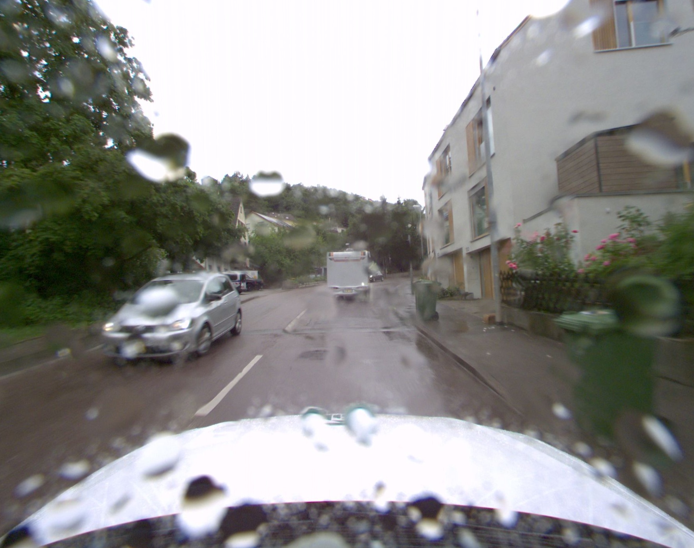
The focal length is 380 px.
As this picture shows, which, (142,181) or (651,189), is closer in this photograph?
(651,189)

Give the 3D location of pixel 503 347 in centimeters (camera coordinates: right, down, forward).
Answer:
(268, 125, 667)

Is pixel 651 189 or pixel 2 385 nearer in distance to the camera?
pixel 2 385

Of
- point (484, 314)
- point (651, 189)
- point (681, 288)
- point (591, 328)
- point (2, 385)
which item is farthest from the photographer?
point (651, 189)

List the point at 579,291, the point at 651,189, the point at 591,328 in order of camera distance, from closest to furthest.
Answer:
1. the point at 591,328
2. the point at 579,291
3. the point at 651,189

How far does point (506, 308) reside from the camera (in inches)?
333

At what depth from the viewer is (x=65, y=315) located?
36.4 feet

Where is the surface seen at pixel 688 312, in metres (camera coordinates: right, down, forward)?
(3.91, 0.44, 4.51)

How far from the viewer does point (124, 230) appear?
11520 mm

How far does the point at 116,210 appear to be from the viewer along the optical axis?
467 inches

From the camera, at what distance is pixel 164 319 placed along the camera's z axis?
6.92 metres

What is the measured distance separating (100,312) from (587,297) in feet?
43.7

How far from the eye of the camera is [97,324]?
11026 mm

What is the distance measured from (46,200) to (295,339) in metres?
9.61

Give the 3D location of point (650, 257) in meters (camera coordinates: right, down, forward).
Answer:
(4.28, -0.23, 5.53)

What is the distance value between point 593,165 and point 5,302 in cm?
1699

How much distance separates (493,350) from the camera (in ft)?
21.3

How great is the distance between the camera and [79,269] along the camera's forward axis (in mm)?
11912

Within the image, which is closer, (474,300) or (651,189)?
(651,189)

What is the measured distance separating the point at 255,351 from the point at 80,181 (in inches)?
345

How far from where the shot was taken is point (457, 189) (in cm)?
1948

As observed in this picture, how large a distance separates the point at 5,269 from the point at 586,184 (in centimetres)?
1758

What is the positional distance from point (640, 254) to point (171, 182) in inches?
517
